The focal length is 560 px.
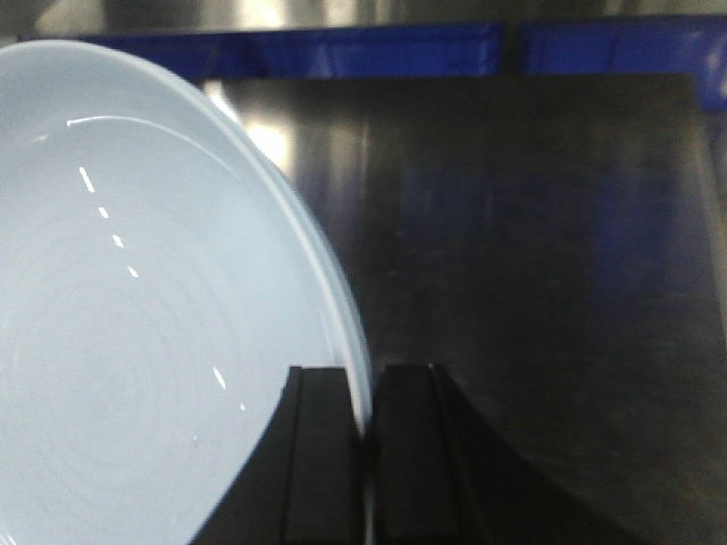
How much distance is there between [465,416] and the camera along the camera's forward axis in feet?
0.302

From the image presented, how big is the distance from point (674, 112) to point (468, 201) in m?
0.157

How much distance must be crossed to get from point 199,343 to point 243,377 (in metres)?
0.020

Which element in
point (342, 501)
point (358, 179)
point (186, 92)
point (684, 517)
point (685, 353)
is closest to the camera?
point (342, 501)

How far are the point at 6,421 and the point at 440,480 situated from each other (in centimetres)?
15.1

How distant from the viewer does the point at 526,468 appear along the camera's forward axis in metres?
0.078

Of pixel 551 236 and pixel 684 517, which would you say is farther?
pixel 551 236

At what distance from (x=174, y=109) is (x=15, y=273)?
8.2 centimetres

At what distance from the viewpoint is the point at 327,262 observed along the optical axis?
109 millimetres

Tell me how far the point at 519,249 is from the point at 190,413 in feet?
0.794

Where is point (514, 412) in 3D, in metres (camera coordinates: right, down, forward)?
(0.076, 0.080, 0.286)

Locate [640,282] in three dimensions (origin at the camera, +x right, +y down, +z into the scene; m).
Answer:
(0.155, 0.016, 0.318)

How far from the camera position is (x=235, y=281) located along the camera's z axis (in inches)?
6.02

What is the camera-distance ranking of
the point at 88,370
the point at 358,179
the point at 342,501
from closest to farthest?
the point at 342,501, the point at 88,370, the point at 358,179

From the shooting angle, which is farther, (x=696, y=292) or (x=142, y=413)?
(x=696, y=292)

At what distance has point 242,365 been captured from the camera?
0.150m

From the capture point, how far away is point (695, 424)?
0.880ft

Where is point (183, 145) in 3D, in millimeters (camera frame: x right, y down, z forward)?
(-47, -28, 145)

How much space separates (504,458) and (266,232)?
8.1cm

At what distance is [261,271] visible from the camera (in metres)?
0.145

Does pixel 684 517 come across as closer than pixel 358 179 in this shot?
Yes

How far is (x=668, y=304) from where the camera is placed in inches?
12.07

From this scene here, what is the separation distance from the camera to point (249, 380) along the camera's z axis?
5.79 inches
